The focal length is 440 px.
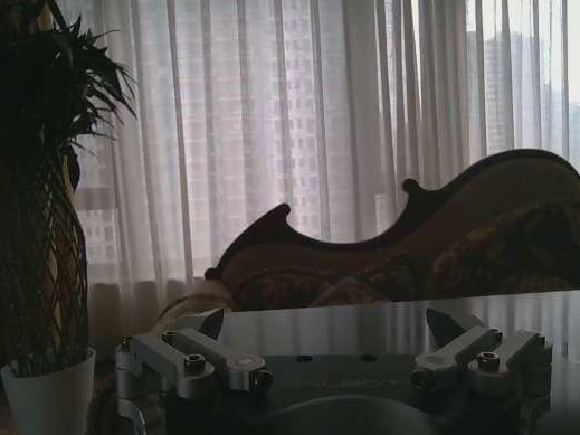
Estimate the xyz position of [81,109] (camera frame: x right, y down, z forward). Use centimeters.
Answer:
(-79.4, -41.3, 168.7)

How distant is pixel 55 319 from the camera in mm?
1859

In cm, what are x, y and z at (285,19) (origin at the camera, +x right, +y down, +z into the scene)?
(-2.3, -105.8, 234.3)

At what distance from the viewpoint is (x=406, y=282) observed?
5.350 feet

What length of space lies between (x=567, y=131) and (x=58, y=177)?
8.509 ft

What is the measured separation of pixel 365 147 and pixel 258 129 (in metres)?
0.59

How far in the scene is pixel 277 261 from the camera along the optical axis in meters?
1.76

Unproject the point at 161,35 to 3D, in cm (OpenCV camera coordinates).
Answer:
(-67.8, -96.3, 233.2)

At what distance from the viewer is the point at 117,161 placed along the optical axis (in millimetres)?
2383

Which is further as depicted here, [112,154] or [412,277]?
[112,154]

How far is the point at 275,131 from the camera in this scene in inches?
93.66

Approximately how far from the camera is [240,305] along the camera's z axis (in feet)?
5.11

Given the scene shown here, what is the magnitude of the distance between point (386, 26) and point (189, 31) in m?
1.06

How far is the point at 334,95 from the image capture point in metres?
2.38

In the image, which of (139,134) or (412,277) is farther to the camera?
(139,134)

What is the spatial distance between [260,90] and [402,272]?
1.28 metres

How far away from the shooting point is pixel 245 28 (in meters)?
2.34

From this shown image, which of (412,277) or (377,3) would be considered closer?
(412,277)

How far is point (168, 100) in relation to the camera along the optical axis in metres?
2.36

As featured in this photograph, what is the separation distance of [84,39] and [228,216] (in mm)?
1080

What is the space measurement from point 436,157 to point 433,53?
0.57 metres
